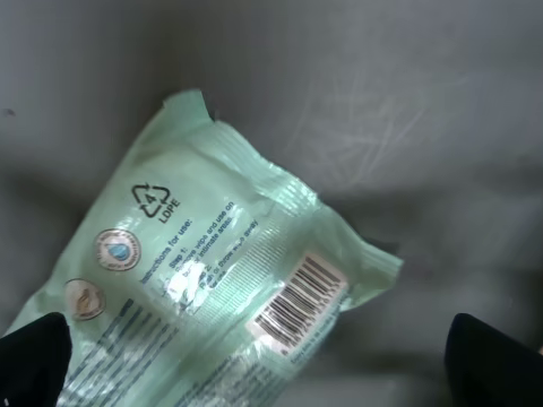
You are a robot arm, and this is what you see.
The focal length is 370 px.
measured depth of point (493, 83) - 10.6cm.
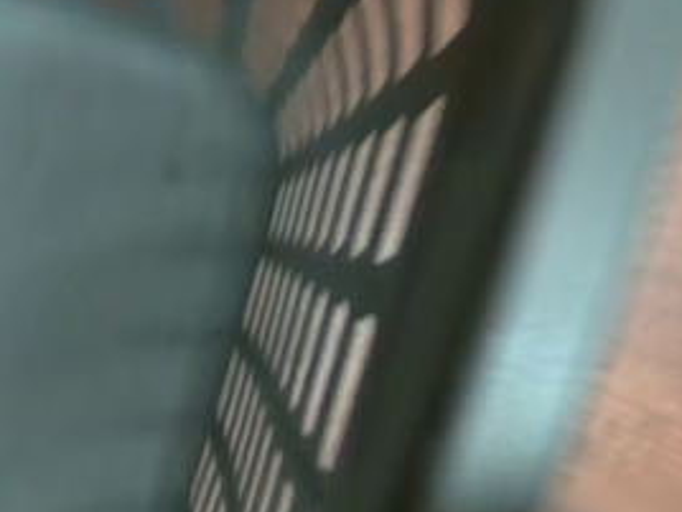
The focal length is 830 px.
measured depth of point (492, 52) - 10.9cm.
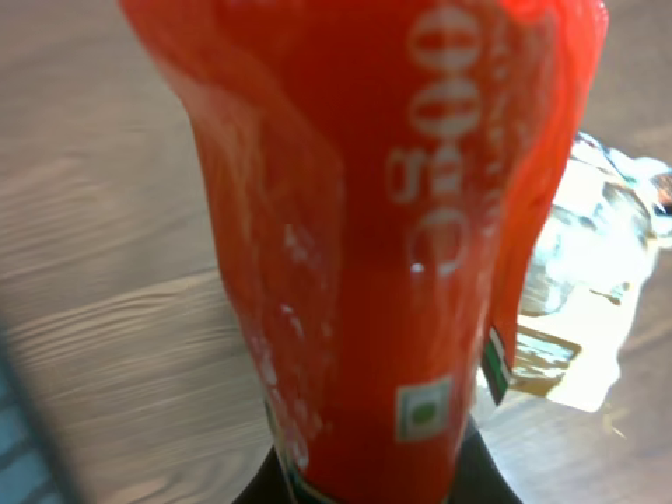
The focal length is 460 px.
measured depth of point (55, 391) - 40.3cm.
